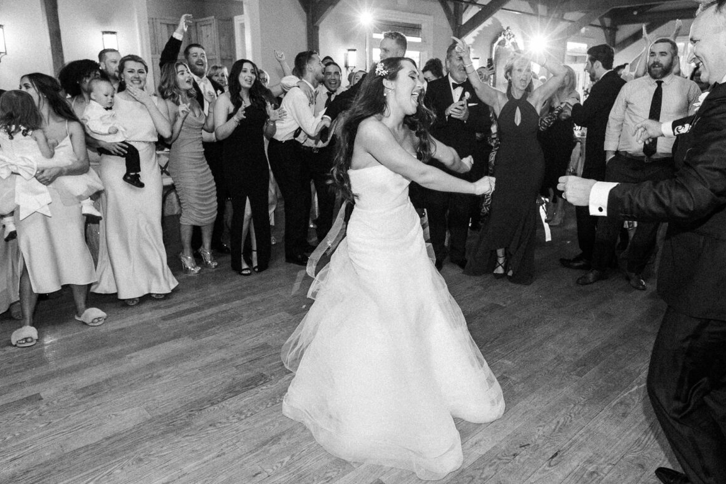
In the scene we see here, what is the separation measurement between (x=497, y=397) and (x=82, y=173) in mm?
2660

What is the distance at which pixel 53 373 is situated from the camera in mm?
2871

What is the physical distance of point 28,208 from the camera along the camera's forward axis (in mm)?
3087

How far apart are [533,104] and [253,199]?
221 cm

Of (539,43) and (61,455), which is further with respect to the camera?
(539,43)

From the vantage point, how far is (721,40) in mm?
1411

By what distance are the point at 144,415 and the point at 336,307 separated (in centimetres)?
100

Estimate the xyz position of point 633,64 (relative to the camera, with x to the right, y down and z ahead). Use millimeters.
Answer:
(2468, -1618, 4717)

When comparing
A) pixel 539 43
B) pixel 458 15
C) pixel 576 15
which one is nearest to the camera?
pixel 539 43

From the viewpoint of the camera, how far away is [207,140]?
432 cm

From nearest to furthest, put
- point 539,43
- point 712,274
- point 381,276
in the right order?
point 712,274
point 381,276
point 539,43

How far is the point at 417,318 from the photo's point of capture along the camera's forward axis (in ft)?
7.44

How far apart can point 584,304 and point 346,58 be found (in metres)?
6.84

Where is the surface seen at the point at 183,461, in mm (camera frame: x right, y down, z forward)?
(-691, 846, 2180)

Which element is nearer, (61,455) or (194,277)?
(61,455)

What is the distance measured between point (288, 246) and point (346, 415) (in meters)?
2.54

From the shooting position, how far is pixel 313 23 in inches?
332

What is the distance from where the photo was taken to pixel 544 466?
6.86 ft

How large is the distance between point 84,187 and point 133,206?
0.40 metres

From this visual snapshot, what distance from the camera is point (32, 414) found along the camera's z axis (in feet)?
8.25

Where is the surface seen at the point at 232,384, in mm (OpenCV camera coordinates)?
(-634, 696, 2726)

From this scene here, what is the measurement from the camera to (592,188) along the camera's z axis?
1496mm

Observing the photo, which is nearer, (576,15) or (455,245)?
(455,245)
